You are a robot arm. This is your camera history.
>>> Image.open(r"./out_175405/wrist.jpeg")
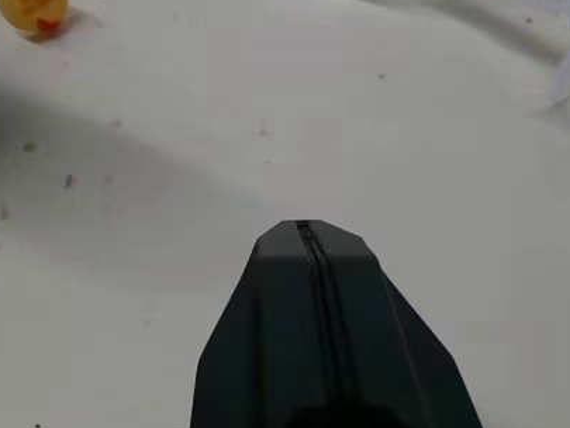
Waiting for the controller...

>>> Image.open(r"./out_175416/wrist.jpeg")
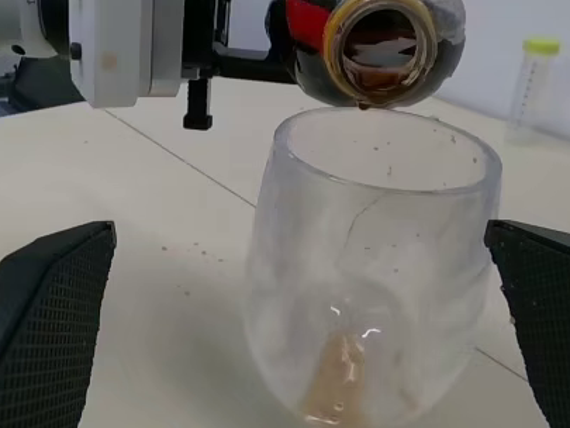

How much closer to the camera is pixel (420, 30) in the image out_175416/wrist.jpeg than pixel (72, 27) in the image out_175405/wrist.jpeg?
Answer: 10.7 cm
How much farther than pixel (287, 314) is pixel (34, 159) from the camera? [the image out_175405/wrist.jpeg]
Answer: approximately 14.6 cm
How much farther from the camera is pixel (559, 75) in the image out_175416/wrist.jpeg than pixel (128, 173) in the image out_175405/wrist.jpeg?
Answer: 38.2 cm
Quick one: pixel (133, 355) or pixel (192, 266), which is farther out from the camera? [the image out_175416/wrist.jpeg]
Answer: pixel (192, 266)
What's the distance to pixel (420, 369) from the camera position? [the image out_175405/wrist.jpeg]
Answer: approximately 6.6 cm
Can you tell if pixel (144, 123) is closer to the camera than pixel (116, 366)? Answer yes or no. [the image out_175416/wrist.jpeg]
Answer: no
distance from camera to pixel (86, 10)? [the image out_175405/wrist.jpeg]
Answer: approximately 26.0 cm
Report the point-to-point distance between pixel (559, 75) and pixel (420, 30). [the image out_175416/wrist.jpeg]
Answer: approximately 52.3 cm
